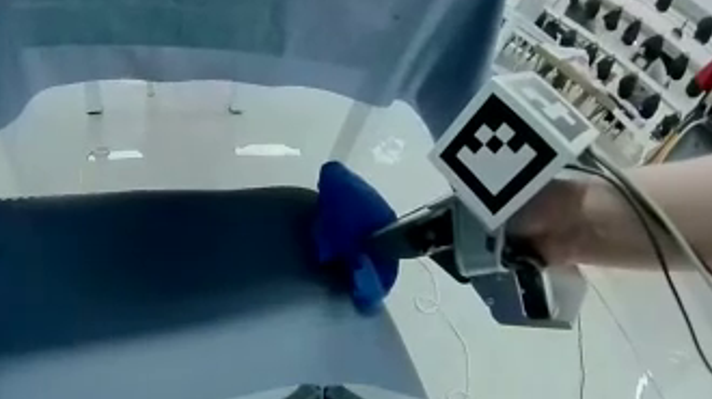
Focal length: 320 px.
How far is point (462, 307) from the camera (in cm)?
89.8
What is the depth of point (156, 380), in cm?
20.0
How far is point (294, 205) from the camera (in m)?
0.356
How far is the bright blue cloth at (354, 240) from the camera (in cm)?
31.3
